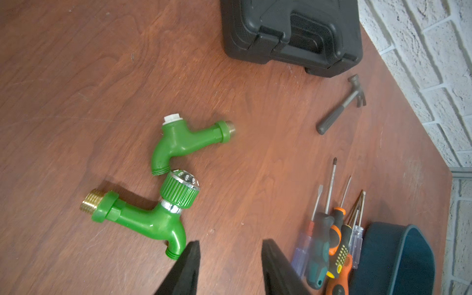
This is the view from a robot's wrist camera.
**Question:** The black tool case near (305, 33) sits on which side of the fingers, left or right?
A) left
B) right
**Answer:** B) right

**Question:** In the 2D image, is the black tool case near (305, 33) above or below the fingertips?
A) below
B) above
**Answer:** B) above

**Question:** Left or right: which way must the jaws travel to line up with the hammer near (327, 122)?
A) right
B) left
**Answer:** A) right

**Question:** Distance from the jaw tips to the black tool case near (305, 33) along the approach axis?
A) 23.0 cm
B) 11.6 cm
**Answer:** A) 23.0 cm

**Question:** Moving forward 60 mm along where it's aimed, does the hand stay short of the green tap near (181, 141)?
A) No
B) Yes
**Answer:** B) Yes

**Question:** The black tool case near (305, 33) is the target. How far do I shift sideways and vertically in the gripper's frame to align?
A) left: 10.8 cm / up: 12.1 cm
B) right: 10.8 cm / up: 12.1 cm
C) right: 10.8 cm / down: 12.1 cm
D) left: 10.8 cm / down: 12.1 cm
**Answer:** B) right: 10.8 cm / up: 12.1 cm

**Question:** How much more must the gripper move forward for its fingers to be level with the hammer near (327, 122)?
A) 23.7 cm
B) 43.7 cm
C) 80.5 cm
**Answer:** A) 23.7 cm

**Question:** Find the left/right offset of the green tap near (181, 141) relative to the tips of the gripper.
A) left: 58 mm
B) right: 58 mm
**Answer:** A) left: 58 mm

